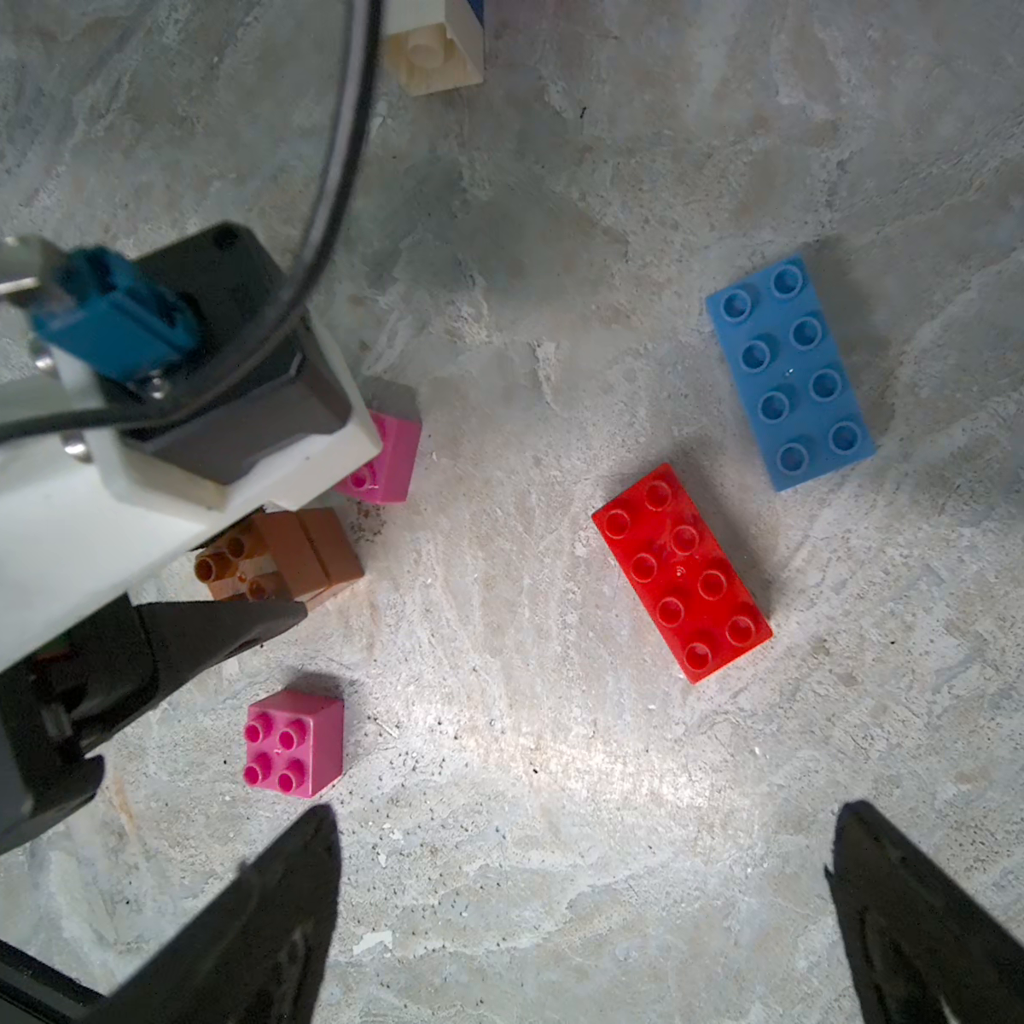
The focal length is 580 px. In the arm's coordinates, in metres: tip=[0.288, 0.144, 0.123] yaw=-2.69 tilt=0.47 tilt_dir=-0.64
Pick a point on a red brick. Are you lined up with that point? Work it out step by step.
Red brick: pixel (679, 570)
Spot straight below the gripper: (655, 637)
Error right in the image ~ 0.010 m
Error up in the image ~ 0.027 m
Image right, in the arm's axes = (cos(yaw), sin(yaw)) = (cos(-2.69), sin(-2.69)) = (-0.900, -0.436)
Image up, in the arm's axes = (-sin(yaw), cos(yaw)) = (0.436, -0.900)
Move = error right * image right + error up * image up = 0.010 * (-0.900, -0.436) + 0.027 * (0.436, -0.900) = (0.003, -0.029) m
Target = tip + move = (0.288, 0.144) + (0.003, -0.029) = (0.291, 0.115) m
Length of the move = sqrt(0.003**2 + (-0.029)**2) = 0.029 m
Lined up (within 0.02 m)? 0.029 >= 0.02, so no
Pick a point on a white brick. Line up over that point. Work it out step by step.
White brick: pixel (434, 46)
Spot straight below the gripper: (655, 637)
Error right in the image ~ -0.076 m
Error up in the image ~ 0.191 m
Image right, in the arm's axes = (cos(yaw), sin(yaw)) = (cos(-2.69), sin(-2.69)) = (-0.900, -0.436)
Image up, in the arm's axes = (-sin(yaw), cos(yaw)) = (0.436, -0.900)
Move = error right * image right + error up * image up = -0.076 * (-0.900, -0.436) + 0.191 * (0.436, -0.900) = (0.152, -0.139) m
Target = tip + move = (0.288, 0.144) + (0.152, -0.139) = (0.440, 0.005) m
Length of the move = sqrt(0.152**2 + (-0.139)**2) = 0.206 m
Lined up before the move (within 0.02 m)? 0.206 >= 0.02, so no
